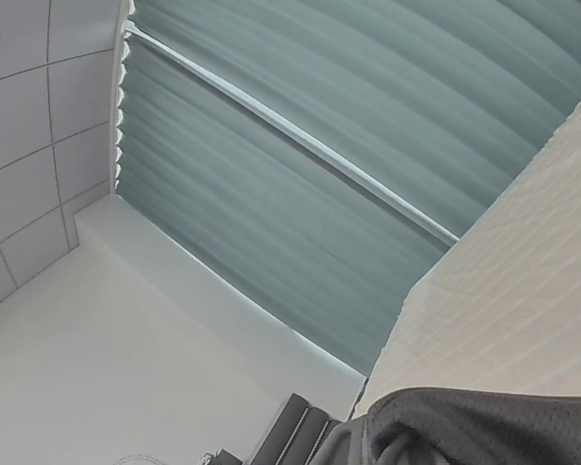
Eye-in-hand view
spatial distance the spot at pixel (128, 140) to the spot at pixel (320, 417) (m): 2.65
the spot at pixel (475, 362) depth value (m): 0.63
the spot at pixel (145, 362) observed depth (m): 2.65
the spot at pixel (310, 188) z-depth (m): 2.07
